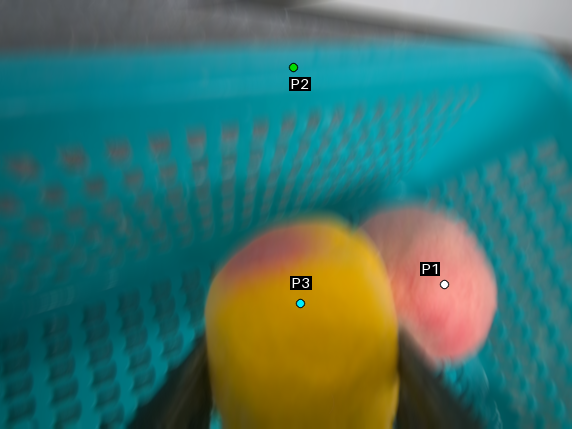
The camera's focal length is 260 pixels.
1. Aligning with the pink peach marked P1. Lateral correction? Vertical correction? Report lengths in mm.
65 millimeters to the right, 1 millimeter up
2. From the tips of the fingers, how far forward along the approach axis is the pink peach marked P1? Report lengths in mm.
27 millimeters
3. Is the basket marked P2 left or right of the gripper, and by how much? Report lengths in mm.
2 millimeters to the left
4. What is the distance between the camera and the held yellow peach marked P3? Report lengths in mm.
74 millimeters
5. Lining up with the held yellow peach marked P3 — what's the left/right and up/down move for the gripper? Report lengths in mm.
0 millimeters to the right, 29 millimeters up
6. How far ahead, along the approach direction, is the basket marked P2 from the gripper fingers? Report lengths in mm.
27 millimeters
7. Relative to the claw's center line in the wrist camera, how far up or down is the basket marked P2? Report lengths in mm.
84 millimeters up
